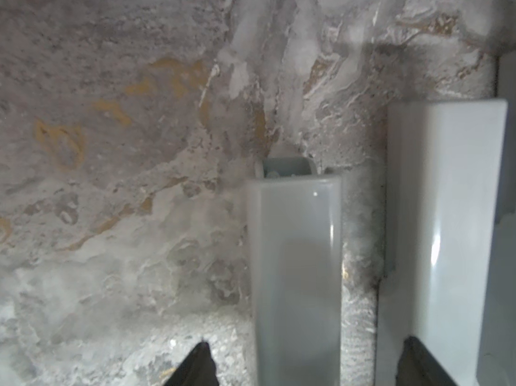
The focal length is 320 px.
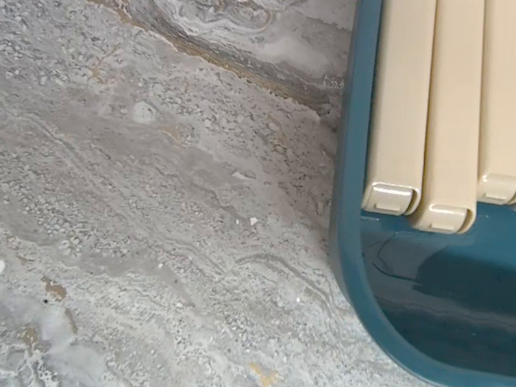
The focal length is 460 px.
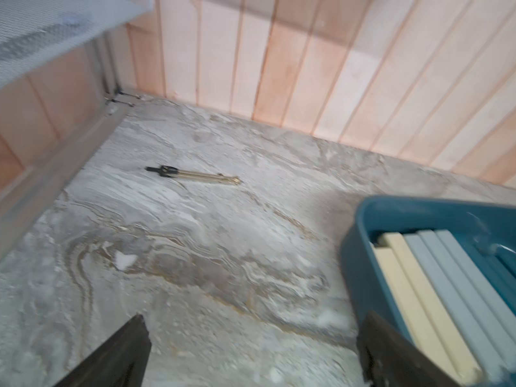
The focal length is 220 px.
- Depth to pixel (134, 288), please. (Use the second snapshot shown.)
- Roughly 21.6 centimetres from the viewpoint.
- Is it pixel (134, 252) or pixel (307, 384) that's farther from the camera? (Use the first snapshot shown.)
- It would be pixel (134, 252).
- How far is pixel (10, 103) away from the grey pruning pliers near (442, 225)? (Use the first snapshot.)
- Just about 13.9 centimetres.
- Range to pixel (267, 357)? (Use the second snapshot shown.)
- 21.8 centimetres, roughly.
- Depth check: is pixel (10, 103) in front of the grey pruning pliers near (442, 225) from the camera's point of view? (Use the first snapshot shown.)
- no
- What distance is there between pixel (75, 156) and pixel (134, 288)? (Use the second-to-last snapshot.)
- Approximately 6.1 centimetres.
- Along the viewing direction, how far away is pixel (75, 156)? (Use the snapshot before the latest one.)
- About 22.1 centimetres from the camera.
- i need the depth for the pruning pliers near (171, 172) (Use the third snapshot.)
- Looks like 30.0 centimetres.
